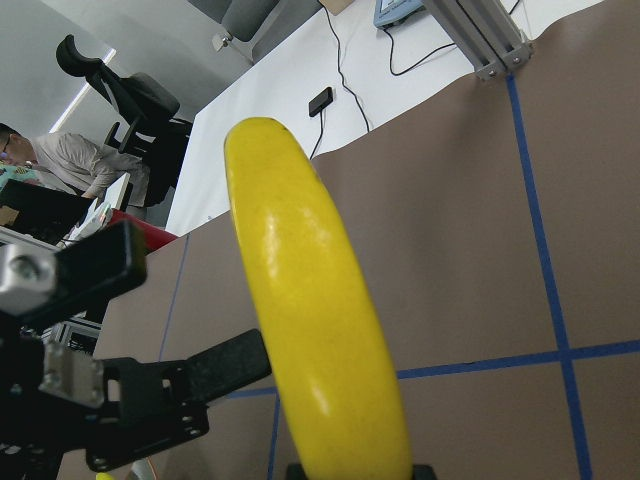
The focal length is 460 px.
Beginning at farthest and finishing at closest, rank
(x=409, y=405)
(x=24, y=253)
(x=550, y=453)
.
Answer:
(x=409, y=405) > (x=550, y=453) > (x=24, y=253)

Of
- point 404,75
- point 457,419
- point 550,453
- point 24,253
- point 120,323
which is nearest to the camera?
point 24,253

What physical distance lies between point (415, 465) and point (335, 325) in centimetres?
5.3

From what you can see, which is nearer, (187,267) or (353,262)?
(353,262)

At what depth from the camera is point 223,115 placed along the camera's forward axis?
156.0 centimetres

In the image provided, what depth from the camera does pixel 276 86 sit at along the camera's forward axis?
1.349 m

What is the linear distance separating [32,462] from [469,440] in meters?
0.392

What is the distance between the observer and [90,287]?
0.136 meters

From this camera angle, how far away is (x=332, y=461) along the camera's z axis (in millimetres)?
132

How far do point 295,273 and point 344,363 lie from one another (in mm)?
31

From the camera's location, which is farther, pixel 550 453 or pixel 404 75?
pixel 404 75

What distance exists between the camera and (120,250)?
139mm

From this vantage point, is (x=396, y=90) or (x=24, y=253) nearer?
(x=24, y=253)

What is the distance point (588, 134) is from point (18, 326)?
0.533 m

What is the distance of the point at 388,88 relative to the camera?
0.955 m

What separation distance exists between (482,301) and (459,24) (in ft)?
1.068

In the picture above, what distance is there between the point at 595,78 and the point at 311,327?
0.522m

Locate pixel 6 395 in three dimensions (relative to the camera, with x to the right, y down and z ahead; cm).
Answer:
(-10.7, 5.4, 15.6)

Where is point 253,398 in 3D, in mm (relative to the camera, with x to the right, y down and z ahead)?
(-104, 248, 715)

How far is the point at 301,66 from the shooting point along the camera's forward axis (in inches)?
50.51

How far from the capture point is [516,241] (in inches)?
19.76

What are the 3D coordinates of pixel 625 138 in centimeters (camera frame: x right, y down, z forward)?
(30.6, -10.0, 46.0)

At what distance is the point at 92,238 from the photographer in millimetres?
145
